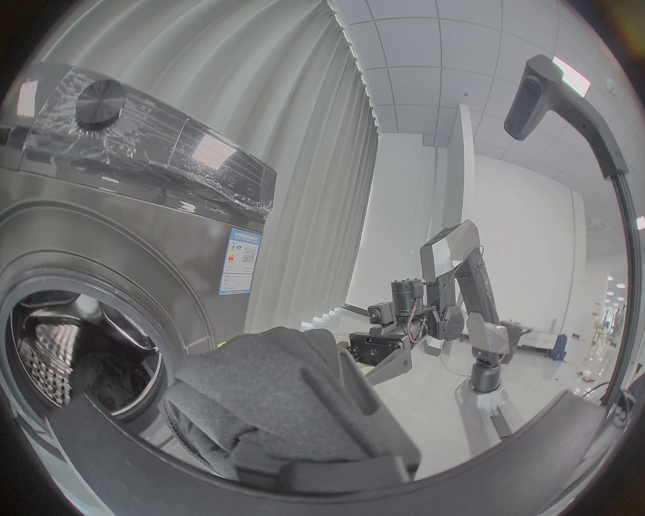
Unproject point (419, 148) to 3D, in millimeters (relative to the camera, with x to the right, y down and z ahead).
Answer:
(1528, -1692, 2219)

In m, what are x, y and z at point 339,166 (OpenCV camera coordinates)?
(0.156, -0.793, 1.402)

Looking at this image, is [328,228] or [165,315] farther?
[328,228]

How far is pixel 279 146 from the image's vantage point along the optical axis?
842 mm

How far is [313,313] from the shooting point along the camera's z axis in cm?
163.4

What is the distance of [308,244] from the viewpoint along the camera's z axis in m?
1.261

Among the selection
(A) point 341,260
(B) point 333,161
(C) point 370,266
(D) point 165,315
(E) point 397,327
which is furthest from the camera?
(C) point 370,266

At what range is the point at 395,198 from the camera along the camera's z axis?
2.341 metres

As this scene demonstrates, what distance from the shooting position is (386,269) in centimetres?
237.5

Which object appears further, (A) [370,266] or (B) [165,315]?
(A) [370,266]

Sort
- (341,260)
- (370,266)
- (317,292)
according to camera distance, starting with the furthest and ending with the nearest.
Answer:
(370,266)
(341,260)
(317,292)

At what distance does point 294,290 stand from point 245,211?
1.028 meters

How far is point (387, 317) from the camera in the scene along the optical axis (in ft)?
0.805

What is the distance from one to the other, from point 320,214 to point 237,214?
3.628ft

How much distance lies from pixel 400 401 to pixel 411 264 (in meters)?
1.855

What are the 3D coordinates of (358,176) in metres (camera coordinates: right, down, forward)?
(0.432, -0.938, 1.874)

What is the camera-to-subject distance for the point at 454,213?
63.56 inches

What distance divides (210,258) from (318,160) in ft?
3.707

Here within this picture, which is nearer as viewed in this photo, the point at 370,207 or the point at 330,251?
the point at 330,251

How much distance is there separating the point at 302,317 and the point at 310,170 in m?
1.160

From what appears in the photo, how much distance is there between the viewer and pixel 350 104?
1329 millimetres

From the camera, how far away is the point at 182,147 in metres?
0.152

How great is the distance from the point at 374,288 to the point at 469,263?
2.242 metres
